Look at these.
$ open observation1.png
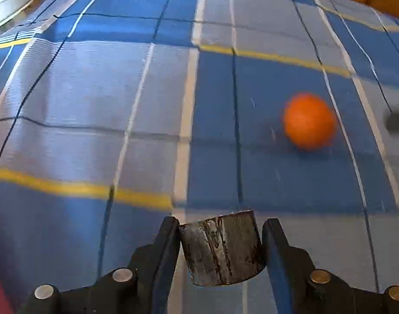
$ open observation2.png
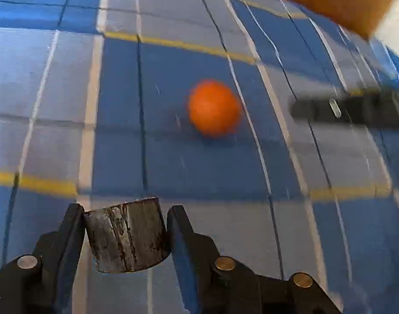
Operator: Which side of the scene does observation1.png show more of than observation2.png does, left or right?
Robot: left
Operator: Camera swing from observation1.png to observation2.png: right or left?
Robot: right
